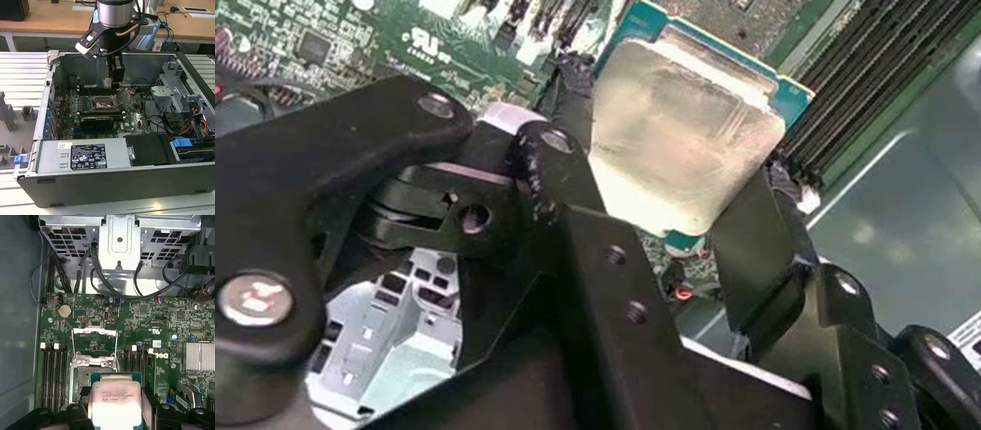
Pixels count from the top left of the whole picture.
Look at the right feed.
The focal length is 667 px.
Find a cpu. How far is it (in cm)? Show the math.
Position in the image: (687, 121)
Edges: (593, 86), (750, 173)
Size in the image = sqrt((750 - 593)**2 + (173 - 86)**2) = 179 px
Real size ~ 4.1 cm
Distance from the camera = focal length * real size / size in the image = 667 * 4.1 / 179 = 15.3 cm
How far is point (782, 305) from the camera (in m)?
0.123
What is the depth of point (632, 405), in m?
0.065
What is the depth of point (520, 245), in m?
0.099
